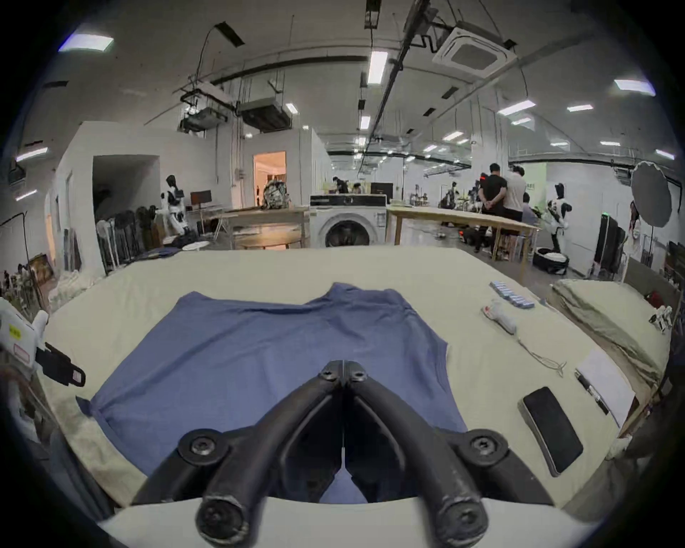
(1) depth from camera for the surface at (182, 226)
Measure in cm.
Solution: 303.5 centimetres.
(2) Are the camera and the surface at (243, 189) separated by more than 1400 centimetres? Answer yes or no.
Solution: No.
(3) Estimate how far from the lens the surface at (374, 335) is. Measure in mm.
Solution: 406 millimetres.
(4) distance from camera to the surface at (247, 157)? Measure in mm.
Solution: 5559 millimetres.
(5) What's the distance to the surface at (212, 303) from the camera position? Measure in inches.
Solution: 19.7 inches.
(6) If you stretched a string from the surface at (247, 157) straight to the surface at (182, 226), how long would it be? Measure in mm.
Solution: 3878 millimetres.
